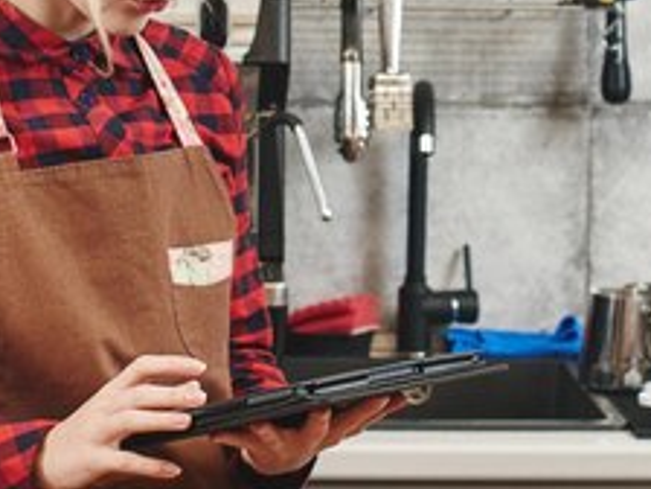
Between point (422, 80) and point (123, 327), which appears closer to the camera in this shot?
point (123, 327)

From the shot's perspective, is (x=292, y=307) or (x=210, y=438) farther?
(x=292, y=307)

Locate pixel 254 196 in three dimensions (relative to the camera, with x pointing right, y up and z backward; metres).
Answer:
(-0.10, 0.07, -3.37)

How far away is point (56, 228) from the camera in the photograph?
2127mm

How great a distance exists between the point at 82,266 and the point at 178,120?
0.18 meters

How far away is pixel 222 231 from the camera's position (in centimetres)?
225

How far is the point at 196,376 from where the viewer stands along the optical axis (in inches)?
78.2

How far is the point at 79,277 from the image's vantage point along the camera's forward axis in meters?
2.16

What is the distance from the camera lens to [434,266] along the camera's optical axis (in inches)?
149

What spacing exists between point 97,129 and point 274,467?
37 centimetres

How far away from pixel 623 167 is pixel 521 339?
37 centimetres

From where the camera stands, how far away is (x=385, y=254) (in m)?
3.76

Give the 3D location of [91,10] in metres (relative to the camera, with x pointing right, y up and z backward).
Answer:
(-0.20, 0.20, -2.00)

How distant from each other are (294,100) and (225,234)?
1451 mm

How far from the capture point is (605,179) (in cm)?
378

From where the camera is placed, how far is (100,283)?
7.17 ft

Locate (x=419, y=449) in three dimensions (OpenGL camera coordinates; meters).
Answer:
(0.12, -0.27, -3.05)

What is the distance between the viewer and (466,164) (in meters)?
3.76

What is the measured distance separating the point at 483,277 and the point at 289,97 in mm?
434

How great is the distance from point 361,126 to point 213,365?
1.22 meters
